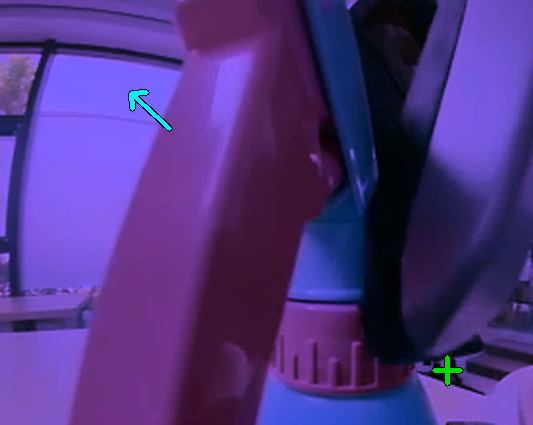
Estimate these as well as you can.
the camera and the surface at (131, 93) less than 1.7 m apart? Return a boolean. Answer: false
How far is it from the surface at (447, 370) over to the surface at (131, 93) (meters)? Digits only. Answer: 3.23
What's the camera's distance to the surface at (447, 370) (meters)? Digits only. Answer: 1.55
